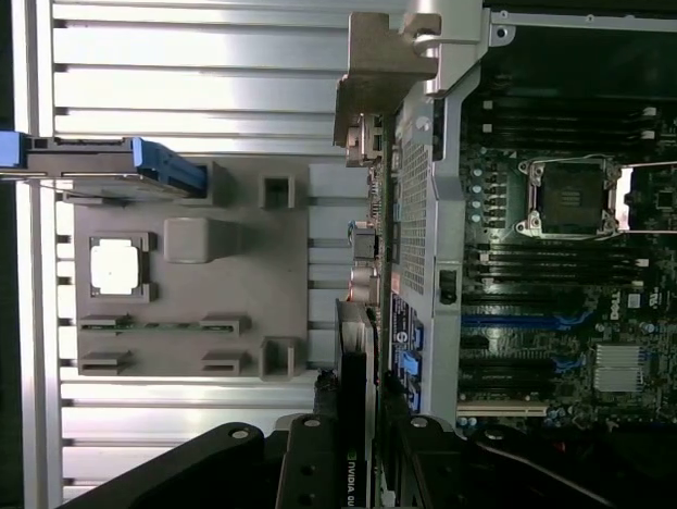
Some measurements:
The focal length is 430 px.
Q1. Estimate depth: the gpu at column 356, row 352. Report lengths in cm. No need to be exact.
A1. 14 centimetres

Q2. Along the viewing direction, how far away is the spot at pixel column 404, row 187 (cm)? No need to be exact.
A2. 34 centimetres

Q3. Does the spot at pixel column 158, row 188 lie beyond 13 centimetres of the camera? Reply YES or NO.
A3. YES

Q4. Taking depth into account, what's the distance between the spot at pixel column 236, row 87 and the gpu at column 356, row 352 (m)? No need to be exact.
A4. 0.34 metres

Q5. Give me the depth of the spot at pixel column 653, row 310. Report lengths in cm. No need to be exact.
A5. 40 centimetres

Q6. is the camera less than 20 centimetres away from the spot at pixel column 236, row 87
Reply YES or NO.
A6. NO

